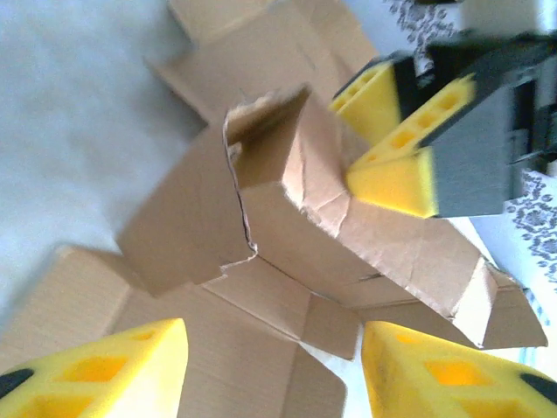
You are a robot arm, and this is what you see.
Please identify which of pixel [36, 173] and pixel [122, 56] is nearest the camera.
pixel [36, 173]

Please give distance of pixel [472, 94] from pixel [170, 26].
about 11.2 inches

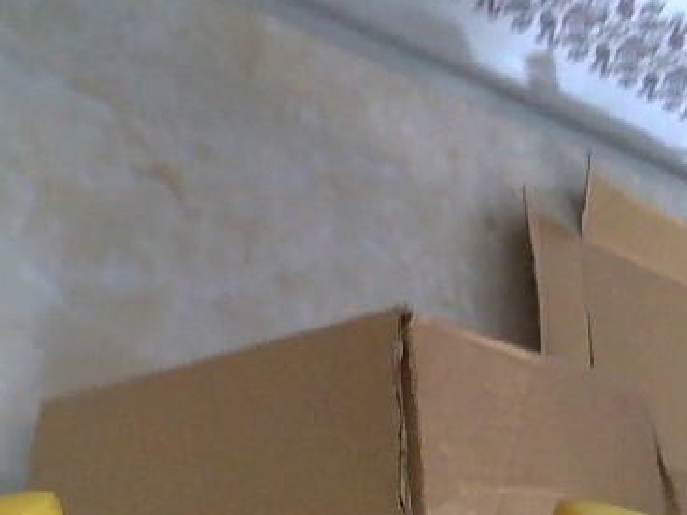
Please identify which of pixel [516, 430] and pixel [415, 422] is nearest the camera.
pixel [415, 422]

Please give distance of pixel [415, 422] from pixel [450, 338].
about 1.0 inches

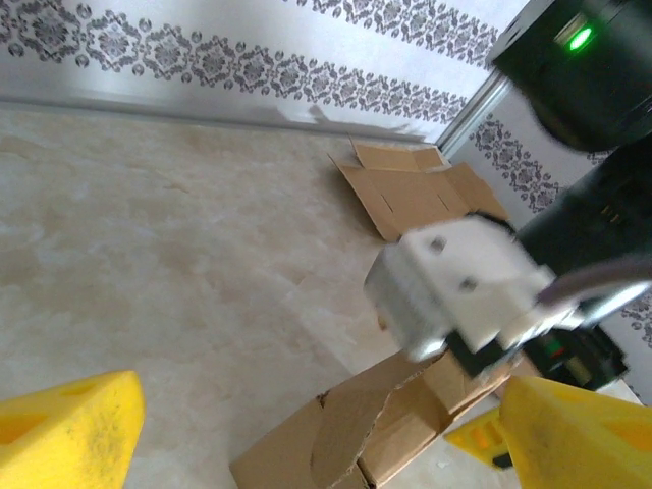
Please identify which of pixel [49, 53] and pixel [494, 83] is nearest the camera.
pixel [49, 53]

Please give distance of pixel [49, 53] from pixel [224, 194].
about 9.2 inches

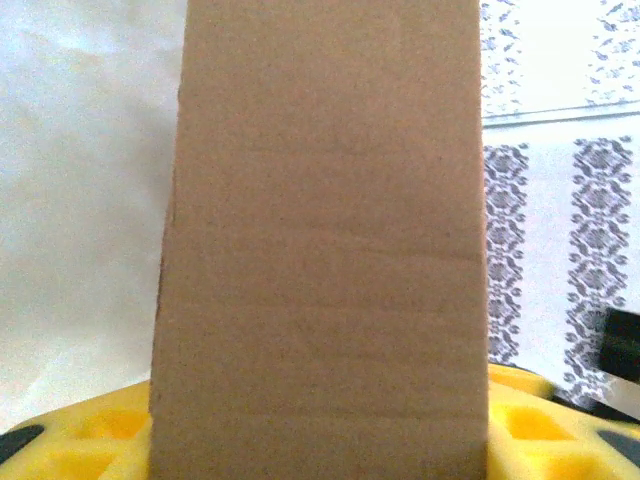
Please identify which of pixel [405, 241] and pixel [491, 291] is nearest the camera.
pixel [405, 241]

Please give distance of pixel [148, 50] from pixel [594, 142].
about 26.1 inches

